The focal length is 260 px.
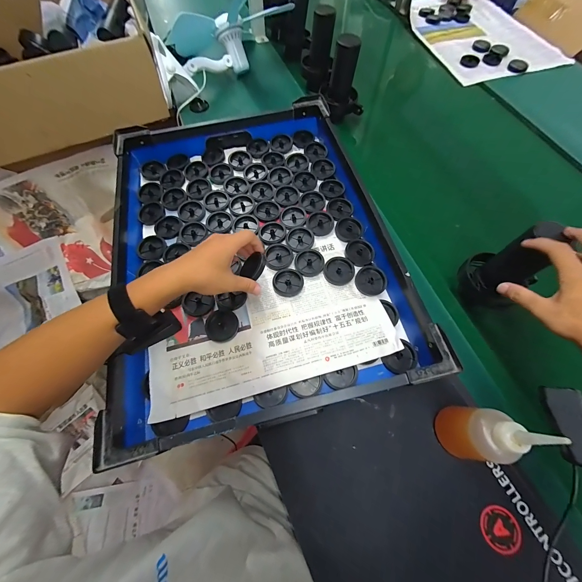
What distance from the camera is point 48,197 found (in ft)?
2.818

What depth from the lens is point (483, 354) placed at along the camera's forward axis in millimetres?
436

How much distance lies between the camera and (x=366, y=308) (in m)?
0.440

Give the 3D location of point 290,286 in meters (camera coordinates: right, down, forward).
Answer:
(0.000, -0.008, 0.454)

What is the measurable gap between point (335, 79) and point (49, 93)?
73.5 cm

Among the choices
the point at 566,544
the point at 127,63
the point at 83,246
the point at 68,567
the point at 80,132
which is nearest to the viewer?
the point at 68,567

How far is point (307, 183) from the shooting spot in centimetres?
56.0

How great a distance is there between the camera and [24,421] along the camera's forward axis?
244 mm

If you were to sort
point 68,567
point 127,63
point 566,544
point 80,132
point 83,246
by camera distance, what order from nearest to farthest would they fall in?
1. point 68,567
2. point 566,544
3. point 127,63
4. point 80,132
5. point 83,246

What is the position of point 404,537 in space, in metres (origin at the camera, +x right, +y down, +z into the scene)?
(0.146, 0.318, 0.335)

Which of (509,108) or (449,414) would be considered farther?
(509,108)

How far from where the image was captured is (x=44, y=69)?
0.638m

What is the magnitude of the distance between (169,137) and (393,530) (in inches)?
31.64

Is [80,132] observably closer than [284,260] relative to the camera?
No

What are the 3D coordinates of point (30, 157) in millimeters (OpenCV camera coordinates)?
(-753, -388, 752)

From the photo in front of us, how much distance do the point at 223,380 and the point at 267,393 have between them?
0.232 feet

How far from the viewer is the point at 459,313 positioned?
477mm

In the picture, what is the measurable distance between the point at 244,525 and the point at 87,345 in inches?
12.20

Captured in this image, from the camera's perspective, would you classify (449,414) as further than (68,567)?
Yes

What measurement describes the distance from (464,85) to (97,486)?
1.840 meters

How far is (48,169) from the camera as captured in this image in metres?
0.812

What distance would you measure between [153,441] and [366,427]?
11.29 inches

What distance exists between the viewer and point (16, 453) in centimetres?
21.6
